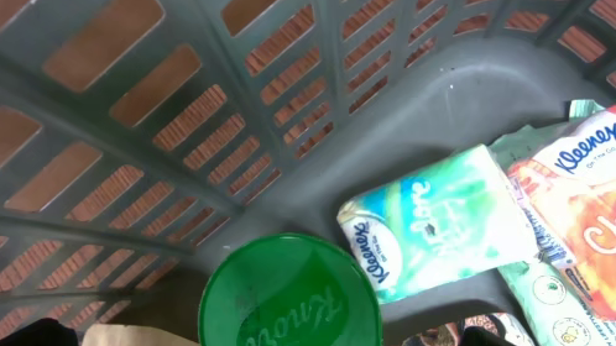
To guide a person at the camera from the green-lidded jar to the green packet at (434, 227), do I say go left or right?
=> Right.
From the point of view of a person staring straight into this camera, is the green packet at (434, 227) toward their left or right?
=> Left.
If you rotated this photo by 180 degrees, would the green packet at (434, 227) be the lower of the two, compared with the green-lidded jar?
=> Yes.
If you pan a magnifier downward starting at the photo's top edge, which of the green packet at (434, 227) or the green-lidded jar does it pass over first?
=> The green packet.
